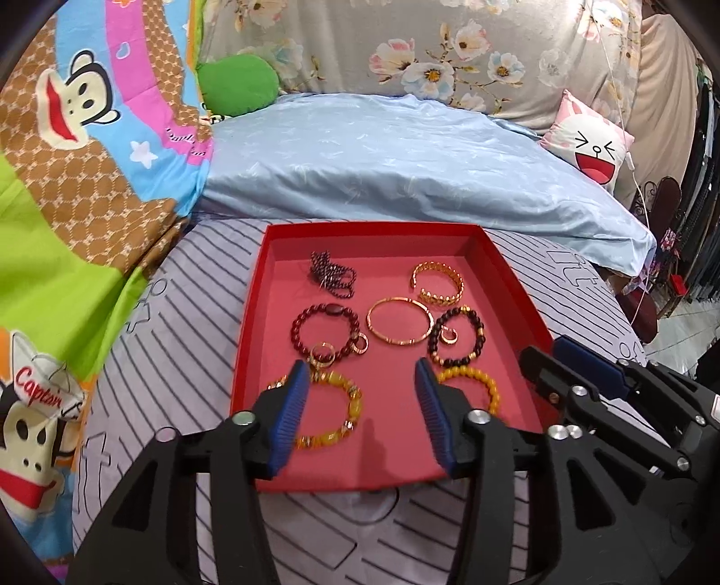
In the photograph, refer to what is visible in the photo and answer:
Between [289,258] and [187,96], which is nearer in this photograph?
[289,258]

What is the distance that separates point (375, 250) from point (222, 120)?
81.6cm

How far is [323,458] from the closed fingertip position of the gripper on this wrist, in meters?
0.09

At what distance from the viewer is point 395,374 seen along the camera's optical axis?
21.8cm

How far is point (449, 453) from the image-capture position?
6.5 centimetres

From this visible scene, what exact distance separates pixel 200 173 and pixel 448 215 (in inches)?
17.20

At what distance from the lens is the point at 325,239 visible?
29.0 centimetres

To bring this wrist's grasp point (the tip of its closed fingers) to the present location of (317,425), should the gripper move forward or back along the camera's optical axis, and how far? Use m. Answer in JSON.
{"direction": "forward", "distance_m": 0.054}

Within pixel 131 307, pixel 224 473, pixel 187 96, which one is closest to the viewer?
pixel 224 473

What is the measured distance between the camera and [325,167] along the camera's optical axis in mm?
411

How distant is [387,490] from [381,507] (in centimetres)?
1.3

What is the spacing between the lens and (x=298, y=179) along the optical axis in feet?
1.34

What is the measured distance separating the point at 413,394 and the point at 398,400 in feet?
0.04

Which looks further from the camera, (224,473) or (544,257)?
(544,257)

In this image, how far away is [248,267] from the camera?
11.65 inches

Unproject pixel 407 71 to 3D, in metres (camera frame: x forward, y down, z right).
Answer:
(0.843, -0.889, 0.192)

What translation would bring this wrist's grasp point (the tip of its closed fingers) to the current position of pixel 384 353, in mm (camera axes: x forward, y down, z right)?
(101, 17, 22)

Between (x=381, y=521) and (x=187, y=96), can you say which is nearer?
(x=381, y=521)

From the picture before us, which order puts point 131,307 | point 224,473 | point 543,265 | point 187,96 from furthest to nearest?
point 187,96 → point 543,265 → point 131,307 → point 224,473

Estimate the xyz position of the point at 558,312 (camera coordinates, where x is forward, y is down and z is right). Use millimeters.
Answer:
(273, 24, 242)

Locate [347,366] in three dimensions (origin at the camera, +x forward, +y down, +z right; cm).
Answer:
(22.0, 6.1, -1.0)

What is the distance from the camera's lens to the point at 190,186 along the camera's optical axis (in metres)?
0.36

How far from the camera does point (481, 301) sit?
0.909 ft

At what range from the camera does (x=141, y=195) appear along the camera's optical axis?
315 millimetres

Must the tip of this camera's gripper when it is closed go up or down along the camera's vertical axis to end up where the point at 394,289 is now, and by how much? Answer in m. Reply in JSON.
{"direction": "up", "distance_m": 0.038}

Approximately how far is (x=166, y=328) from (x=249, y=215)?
27.0 cm

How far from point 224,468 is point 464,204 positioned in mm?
481
